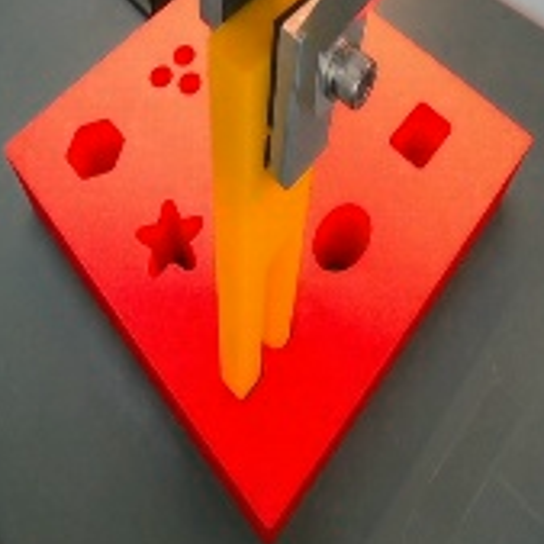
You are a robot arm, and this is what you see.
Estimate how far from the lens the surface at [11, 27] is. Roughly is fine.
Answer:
40cm
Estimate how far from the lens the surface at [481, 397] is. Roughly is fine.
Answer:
30cm
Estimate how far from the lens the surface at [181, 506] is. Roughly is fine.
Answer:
27cm
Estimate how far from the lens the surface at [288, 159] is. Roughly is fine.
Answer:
13cm
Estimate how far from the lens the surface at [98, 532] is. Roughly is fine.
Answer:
27cm
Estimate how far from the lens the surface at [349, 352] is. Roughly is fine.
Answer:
25cm
